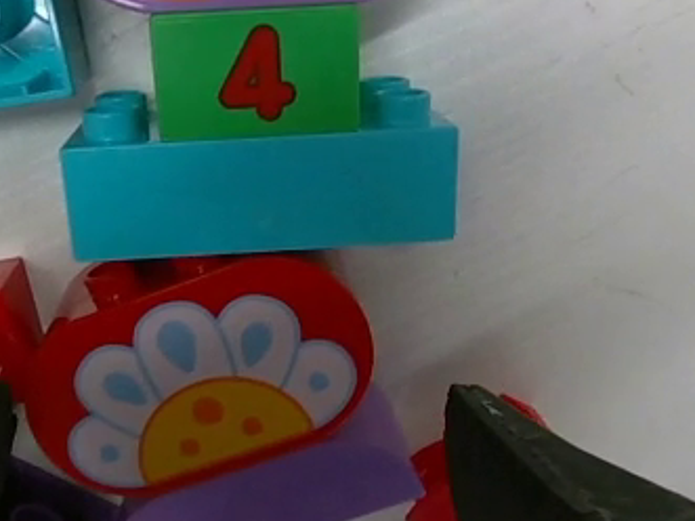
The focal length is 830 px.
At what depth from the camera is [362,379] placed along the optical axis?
14.8 centimetres

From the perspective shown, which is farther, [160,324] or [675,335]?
[675,335]

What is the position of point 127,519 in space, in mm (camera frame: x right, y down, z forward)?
(-42, 49, 151)

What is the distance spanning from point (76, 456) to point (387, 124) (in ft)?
0.264

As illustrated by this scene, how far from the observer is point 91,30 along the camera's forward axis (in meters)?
0.151

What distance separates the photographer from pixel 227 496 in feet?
0.499

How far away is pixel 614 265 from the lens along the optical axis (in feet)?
0.600

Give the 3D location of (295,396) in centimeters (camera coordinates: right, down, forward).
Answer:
(-1.0, 2.4, 14.7)

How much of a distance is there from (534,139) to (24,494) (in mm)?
131

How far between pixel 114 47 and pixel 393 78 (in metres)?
0.052

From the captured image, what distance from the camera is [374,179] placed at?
0.445 ft

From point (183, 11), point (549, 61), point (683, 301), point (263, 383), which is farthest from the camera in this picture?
point (683, 301)

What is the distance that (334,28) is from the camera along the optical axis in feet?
0.418

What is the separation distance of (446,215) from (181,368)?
52 millimetres

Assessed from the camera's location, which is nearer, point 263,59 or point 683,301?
point 263,59

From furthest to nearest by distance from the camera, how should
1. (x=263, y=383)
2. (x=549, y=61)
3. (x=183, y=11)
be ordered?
(x=549, y=61)
(x=263, y=383)
(x=183, y=11)

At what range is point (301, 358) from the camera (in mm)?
145

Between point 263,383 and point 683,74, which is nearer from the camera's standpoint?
point 263,383

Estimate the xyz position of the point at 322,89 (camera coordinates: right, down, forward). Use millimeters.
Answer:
(-4, -26, 130)

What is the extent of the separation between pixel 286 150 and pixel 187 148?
1.6cm

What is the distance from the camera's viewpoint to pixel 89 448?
14.5cm

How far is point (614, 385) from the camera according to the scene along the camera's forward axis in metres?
0.193

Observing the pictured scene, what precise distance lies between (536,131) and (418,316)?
45 millimetres
